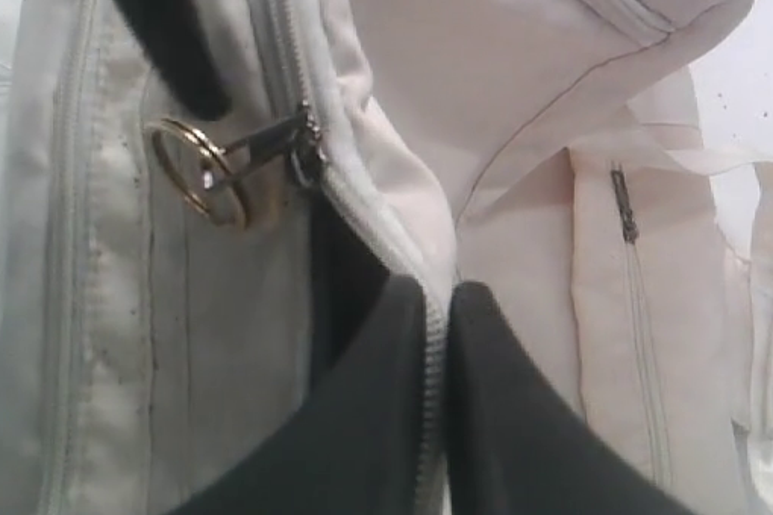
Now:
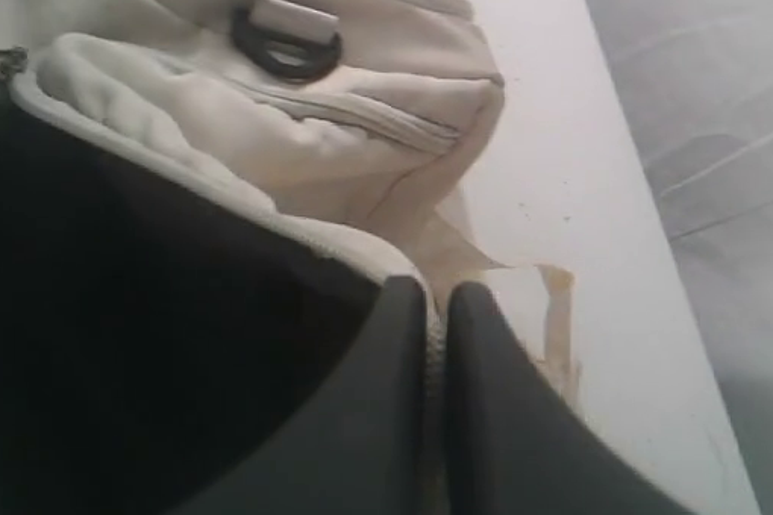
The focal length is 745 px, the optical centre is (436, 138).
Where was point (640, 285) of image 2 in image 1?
out of view
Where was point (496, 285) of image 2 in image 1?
[694, 178]
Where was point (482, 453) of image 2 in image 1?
on the gripper
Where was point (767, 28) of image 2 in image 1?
out of view
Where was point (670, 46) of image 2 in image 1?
out of view
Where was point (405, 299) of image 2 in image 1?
on the gripper
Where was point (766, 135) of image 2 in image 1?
out of view
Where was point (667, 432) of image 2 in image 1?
out of view
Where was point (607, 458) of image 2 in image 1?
on the gripper
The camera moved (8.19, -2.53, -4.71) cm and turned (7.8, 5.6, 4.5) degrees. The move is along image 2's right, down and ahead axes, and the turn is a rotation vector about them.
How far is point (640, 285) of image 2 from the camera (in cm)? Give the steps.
In image 1: out of view, so can't triangulate
Depth by eye ≈ 64.0 cm
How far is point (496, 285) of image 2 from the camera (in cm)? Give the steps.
In image 1: (694, 178)
Lens distortion: small
Corrected for the turn = (694, 178) rotated by (-7.8, -5.6, -4.5) degrees = (624, 261)
Disparity in x = 624 - 496 = 128 px
Pixels from centre = 624 - 436 = 188 px
Depth = (focal length · move right - pixels from centre · move ahead) / disparity = (745 · 8.19 - 188 · (-4.71)) / 128 = (6101.55 - (-885.48)) / 128 = 6987.03 / 128 = 54.6 cm
